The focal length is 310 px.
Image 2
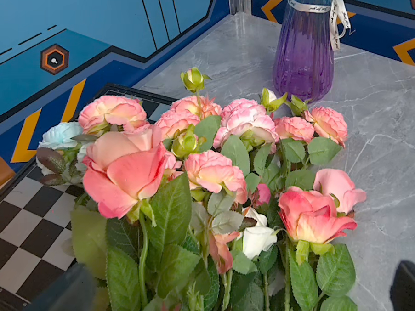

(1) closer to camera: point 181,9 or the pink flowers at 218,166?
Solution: pink flowers at 218,166
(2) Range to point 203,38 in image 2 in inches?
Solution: 27.5
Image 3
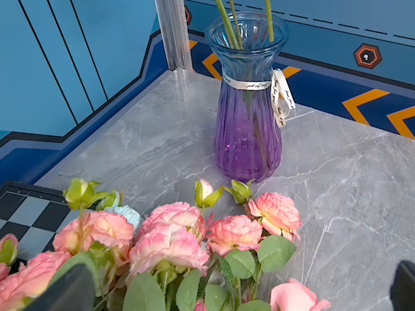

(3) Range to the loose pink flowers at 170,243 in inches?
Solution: 12.1
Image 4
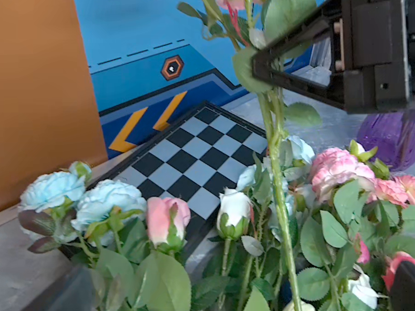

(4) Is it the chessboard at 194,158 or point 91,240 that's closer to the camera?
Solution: point 91,240
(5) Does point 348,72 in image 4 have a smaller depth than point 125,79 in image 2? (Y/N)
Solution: Y.
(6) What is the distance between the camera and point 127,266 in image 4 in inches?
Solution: 13.3
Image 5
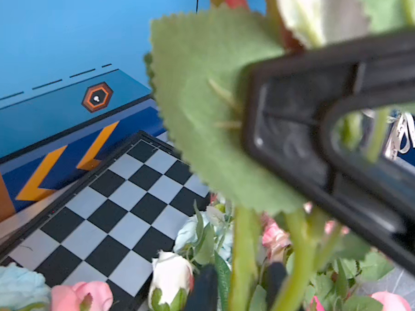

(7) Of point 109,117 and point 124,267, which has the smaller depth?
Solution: point 124,267
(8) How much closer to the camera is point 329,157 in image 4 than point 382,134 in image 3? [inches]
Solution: 3.6
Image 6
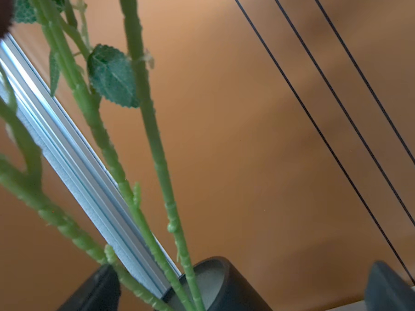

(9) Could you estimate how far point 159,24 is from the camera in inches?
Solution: 15.0
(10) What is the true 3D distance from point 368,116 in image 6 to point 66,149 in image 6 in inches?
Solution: 17.0
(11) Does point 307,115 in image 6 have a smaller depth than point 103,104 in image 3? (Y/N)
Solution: Y.
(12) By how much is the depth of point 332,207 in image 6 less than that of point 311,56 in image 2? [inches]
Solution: 2.4
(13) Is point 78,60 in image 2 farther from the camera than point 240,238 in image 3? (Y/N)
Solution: Y.
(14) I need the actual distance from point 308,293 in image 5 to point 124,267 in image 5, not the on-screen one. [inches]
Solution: 8.1
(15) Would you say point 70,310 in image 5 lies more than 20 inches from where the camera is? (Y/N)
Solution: N.
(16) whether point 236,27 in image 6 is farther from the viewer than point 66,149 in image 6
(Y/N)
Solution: N.
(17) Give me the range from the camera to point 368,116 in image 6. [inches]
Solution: 12.8
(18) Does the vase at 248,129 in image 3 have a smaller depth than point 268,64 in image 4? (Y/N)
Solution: N.
